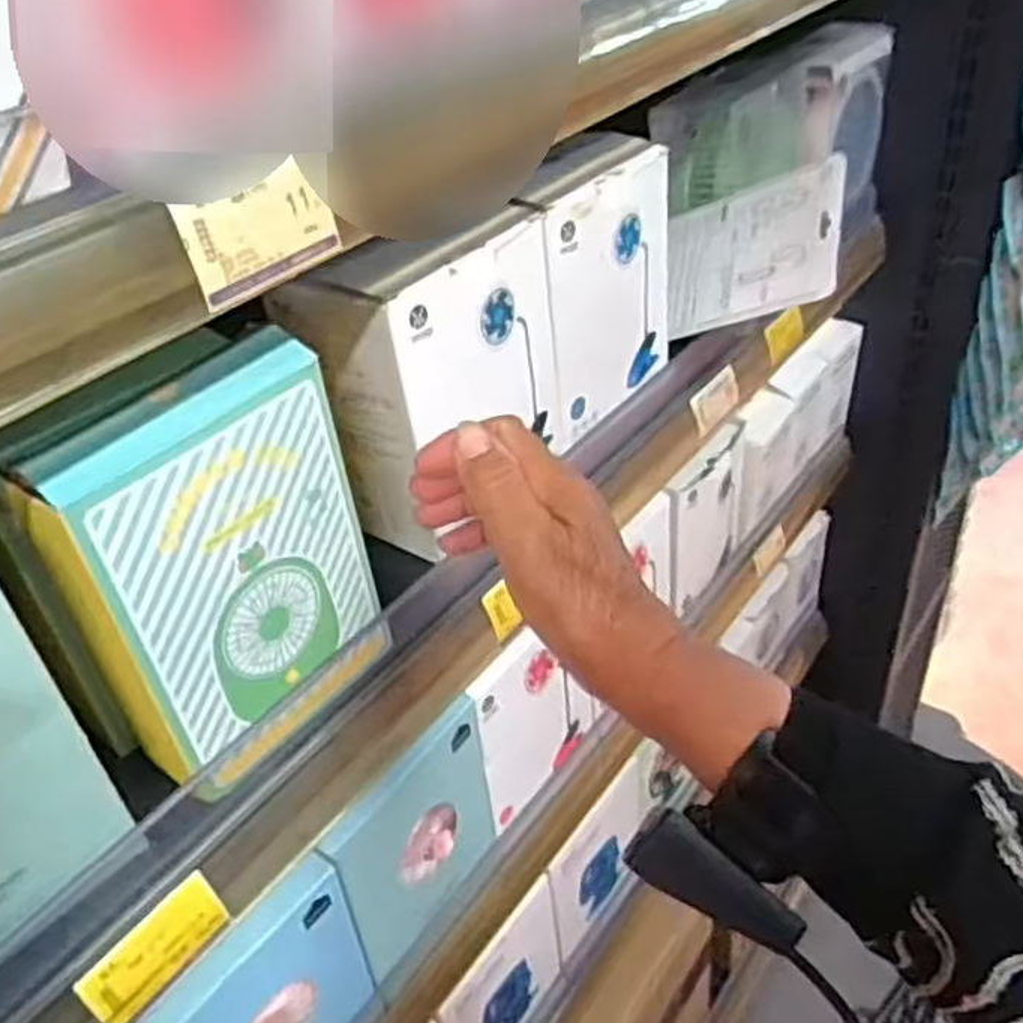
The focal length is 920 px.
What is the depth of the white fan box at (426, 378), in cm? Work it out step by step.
Edge pixels: (310, 272), (438, 557)
Real span ≈ 18.9 cm
Span in pixels = √((438 − 310)² + (557 − 272)²) = 312 px
Depth = focal length × real span ÷ span in pixels = 920 × 18.9 ÷ 312 = 55.7 cm
